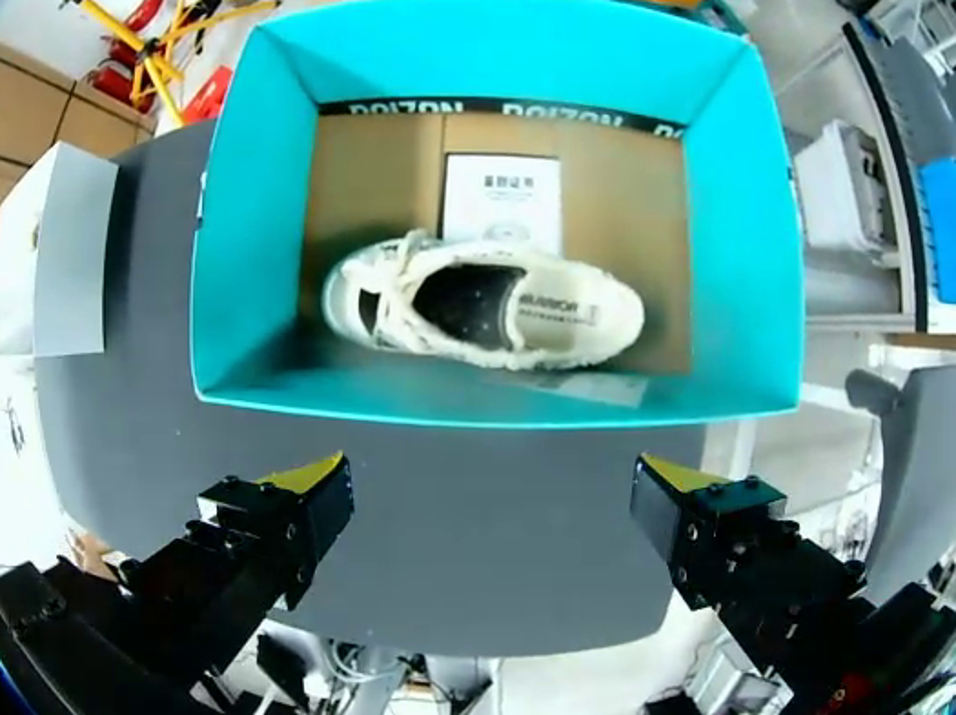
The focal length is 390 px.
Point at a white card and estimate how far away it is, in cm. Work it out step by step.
Location: (503, 197)
Edges: (445, 200), (560, 206)
Size in the image = √((560 − 445)² + (206 − 200)²) = 115 px
Real size ≈ 10.7 cm
Depth = focal length × real size / size in the image = 390 × 10.7 / 115 = 36.3 cm
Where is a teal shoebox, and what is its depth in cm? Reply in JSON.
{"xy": [314, 60], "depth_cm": 24.6}
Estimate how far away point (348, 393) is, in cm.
23.1
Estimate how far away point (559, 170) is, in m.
0.345
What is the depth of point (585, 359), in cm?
29.1
